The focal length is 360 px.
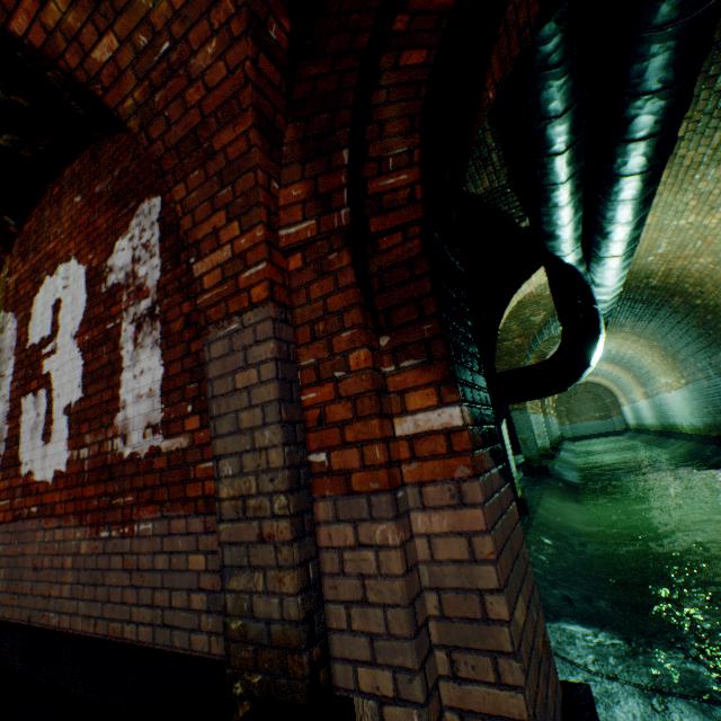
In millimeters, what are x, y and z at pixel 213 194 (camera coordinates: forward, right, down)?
(1852, -755, -853)

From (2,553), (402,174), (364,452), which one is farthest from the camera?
(2,553)

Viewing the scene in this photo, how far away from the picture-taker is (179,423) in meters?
2.15

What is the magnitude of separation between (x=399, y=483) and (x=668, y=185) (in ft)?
20.9

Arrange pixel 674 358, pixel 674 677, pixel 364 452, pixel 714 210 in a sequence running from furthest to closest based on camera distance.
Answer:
1. pixel 674 358
2. pixel 714 210
3. pixel 674 677
4. pixel 364 452

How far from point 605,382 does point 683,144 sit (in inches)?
1056

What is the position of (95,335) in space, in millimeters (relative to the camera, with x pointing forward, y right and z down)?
(2844, -2093, -200)

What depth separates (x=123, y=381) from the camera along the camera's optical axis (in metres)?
2.54

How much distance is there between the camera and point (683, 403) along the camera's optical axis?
12.9m

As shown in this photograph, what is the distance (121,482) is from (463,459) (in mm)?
2245

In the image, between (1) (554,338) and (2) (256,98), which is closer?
(2) (256,98)

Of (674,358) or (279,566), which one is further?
(674,358)

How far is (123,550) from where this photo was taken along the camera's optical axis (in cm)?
224

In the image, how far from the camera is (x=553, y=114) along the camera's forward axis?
3.04m

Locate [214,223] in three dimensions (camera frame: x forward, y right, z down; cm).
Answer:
(184, -75, -70)

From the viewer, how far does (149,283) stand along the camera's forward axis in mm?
2553

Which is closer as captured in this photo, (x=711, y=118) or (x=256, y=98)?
(x=256, y=98)

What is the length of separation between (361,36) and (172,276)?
174cm

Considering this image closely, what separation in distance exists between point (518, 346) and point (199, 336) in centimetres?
979

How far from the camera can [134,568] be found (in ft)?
7.09

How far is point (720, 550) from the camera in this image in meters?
4.33

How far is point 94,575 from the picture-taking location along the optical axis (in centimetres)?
237

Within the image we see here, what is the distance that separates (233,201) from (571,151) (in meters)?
3.44
